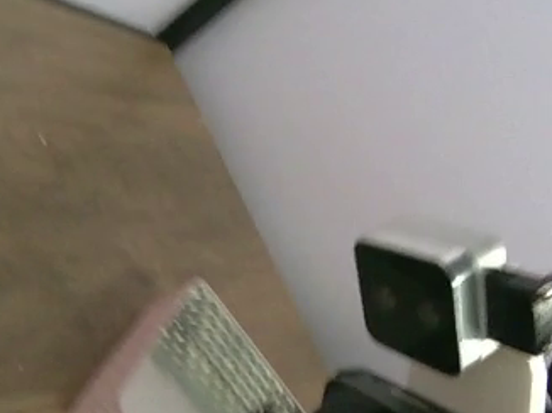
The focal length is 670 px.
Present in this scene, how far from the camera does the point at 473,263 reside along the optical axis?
19.8 centimetres

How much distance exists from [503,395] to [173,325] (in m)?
0.345

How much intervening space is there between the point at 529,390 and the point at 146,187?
1.524 ft

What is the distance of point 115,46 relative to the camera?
71.6cm

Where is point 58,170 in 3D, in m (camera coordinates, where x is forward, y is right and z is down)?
(0.520, -0.174, -0.030)

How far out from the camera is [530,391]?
0.206 meters

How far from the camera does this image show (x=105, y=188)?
561 mm

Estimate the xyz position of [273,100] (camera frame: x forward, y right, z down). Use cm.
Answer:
(83.9, -0.6, -12.7)

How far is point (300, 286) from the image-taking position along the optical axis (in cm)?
81.1

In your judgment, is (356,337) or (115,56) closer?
(115,56)

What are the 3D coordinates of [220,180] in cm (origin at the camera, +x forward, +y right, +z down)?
(76.0, -6.4, -2.9)

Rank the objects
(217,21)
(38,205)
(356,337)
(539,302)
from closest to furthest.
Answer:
(539,302), (38,205), (356,337), (217,21)

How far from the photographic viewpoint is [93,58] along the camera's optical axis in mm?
663

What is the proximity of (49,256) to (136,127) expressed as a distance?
23.5 cm

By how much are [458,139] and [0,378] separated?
55.0cm

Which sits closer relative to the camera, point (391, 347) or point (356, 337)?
point (391, 347)

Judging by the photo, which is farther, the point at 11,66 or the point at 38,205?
the point at 11,66

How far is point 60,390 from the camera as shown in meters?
0.399

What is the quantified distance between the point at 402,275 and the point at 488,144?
568 millimetres

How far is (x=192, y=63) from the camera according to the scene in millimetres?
887

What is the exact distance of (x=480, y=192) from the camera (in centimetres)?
74.4

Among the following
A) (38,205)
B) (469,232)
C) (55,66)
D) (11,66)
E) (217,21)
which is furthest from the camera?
(217,21)

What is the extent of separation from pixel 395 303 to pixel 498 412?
4.7cm
